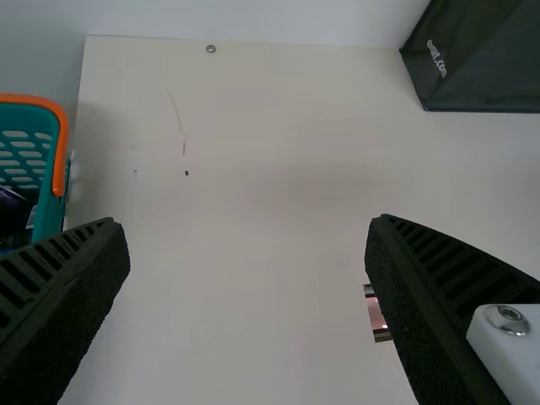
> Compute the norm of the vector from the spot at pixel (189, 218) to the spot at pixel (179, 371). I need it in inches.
6.0 inches
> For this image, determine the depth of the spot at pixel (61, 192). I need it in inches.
11.8 inches
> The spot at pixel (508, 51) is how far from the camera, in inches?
15.7 inches
